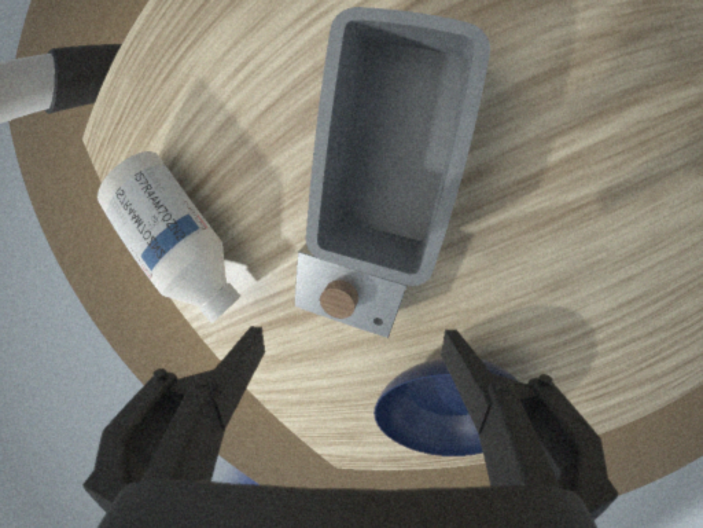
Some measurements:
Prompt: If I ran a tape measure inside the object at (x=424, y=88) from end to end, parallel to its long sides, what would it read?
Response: approximately 9.7 cm

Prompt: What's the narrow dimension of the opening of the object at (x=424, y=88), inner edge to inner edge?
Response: approximately 4.7 cm

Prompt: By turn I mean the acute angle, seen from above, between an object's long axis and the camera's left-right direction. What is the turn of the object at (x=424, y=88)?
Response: approximately 81 degrees

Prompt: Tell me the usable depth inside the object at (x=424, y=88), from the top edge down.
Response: approximately 3.7 cm

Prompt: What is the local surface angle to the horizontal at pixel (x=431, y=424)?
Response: approximately 47 degrees

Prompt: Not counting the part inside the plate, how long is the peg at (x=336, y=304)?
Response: approximately 0.8 cm

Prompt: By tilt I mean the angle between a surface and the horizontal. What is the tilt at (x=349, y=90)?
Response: approximately 90 degrees

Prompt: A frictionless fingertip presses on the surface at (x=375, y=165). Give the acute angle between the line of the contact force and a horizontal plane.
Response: approximately 90 degrees

